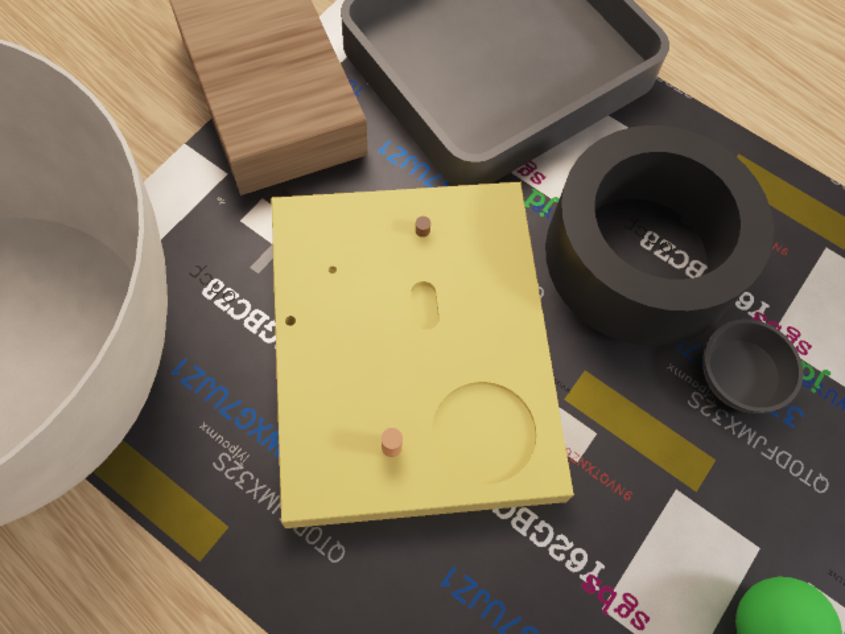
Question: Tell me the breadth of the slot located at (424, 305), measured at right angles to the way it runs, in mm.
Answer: About 13 millimeters

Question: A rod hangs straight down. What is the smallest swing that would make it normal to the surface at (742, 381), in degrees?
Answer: About 0°

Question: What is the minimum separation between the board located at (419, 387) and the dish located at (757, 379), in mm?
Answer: About 80 millimeters

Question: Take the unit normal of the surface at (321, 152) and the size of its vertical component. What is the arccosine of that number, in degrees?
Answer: About 90°

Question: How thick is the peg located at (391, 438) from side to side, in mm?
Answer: About 10 millimeters

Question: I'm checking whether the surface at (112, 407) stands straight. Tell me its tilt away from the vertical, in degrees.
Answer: About 7°

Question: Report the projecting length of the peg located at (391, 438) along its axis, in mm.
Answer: About 17 millimeters

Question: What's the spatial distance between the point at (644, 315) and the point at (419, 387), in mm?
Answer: About 119 millimeters

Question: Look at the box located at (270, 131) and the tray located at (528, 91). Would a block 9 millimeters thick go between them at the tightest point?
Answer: Yes

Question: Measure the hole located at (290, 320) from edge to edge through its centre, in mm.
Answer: About 6 millimeters

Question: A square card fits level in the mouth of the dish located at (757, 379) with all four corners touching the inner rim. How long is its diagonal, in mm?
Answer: About 47 millimeters

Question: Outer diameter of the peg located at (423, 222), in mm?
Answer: About 8 millimeters

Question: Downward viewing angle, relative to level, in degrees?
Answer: About 67°

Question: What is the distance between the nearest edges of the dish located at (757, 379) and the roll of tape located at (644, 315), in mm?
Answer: About 5 millimeters

